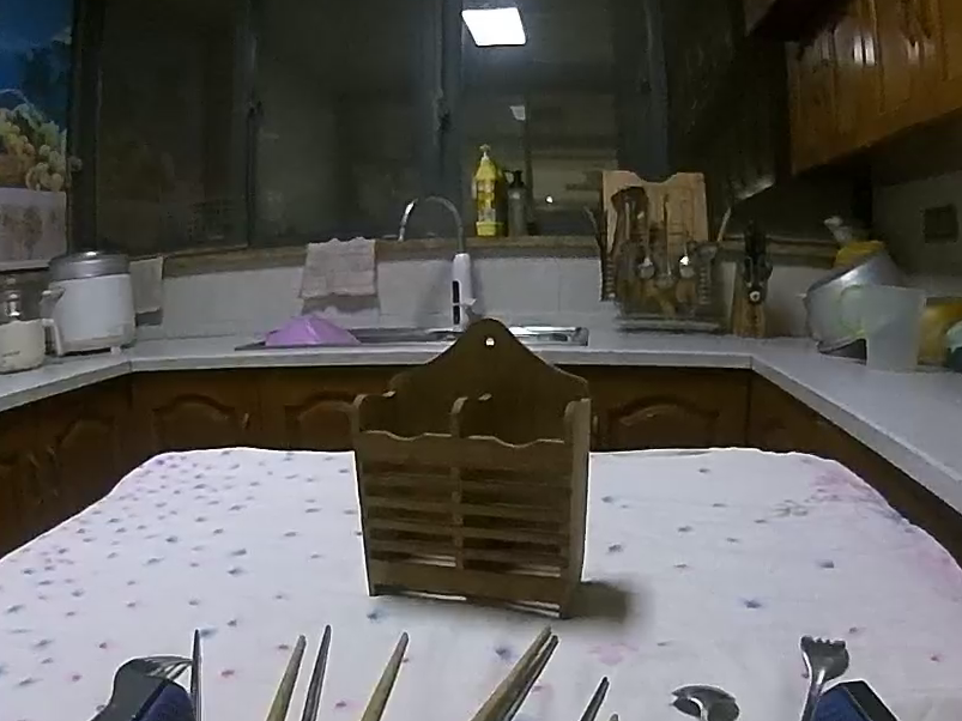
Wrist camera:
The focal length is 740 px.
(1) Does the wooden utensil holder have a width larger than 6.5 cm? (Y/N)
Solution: Y
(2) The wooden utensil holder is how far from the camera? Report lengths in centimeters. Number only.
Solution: 45.9
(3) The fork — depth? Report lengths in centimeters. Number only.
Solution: 39.1
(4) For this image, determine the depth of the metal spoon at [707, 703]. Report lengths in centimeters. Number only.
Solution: 36.0
